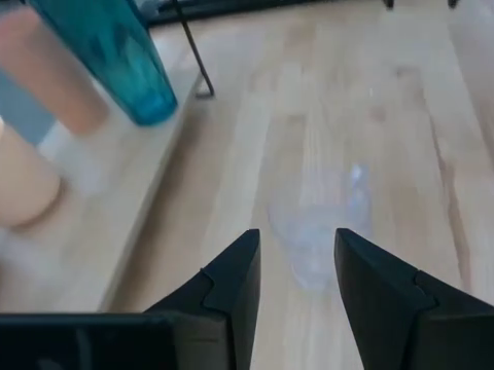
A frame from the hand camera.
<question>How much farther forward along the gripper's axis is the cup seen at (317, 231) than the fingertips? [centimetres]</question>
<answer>19.0 cm</answer>
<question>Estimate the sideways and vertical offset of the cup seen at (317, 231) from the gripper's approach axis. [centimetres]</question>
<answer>right by 3.6 cm, down by 9.3 cm</answer>
